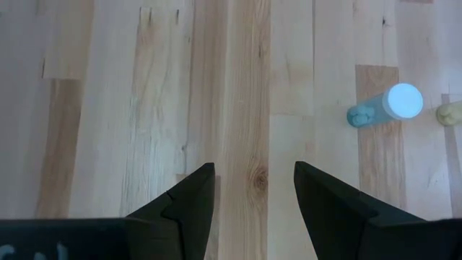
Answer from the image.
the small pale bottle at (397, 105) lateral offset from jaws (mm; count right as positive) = 109
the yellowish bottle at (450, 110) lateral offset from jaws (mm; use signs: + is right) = 200
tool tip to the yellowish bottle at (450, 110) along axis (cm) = 12.2
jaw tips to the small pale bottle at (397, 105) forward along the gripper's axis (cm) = 6.9
